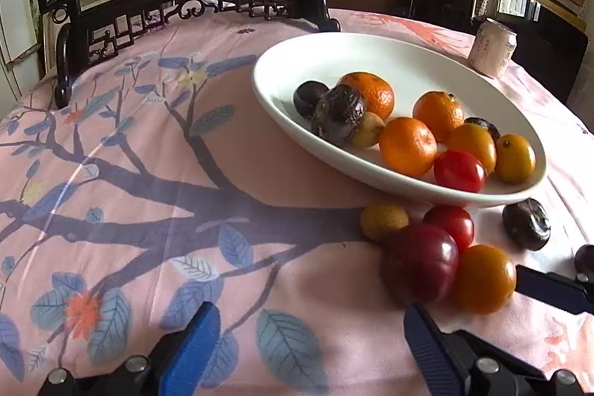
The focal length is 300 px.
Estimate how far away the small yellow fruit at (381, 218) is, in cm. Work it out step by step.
Physical size ≈ 2.5 cm
Endpoints: (361, 233), (400, 206)
Apparent size = √((400 − 361)² + (233 − 206)²) = 47 px
Distance from the camera = focal length × physical size ÷ apparent size = 300 × 2.5 ÷ 47 = 16.0 cm
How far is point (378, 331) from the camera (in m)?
0.13
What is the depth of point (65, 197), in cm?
16.3
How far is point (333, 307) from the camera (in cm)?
14.0
